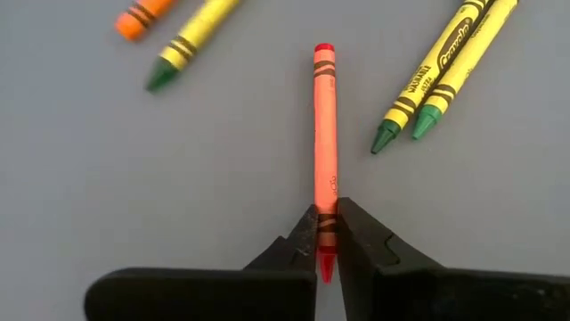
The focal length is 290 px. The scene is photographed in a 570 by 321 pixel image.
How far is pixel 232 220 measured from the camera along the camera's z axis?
105 mm

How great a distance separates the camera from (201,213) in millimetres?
105

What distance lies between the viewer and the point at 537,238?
10.3 centimetres

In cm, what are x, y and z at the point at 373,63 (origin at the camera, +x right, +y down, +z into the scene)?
(3.5, -4.1, 11.7)

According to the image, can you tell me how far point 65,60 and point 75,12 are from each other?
23mm

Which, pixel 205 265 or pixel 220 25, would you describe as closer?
pixel 205 265

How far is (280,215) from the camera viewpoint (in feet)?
0.344

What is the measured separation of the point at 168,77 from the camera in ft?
0.381

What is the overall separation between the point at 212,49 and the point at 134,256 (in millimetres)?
85

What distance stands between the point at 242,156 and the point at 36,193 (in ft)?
0.258

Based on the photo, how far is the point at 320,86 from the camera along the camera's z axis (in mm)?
107

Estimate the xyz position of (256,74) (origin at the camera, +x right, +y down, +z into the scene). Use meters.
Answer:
(-0.012, -0.036, 0.117)

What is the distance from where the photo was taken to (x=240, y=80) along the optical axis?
0.116 meters

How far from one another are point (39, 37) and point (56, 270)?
0.096 meters

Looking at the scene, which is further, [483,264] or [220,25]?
[220,25]

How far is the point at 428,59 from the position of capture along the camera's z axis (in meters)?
0.112

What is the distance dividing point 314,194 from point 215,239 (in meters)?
0.039

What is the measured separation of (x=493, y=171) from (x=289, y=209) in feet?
0.257

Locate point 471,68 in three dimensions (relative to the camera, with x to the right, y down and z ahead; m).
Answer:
(0.071, -0.036, 0.109)

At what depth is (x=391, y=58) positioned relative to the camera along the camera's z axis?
0.387 ft
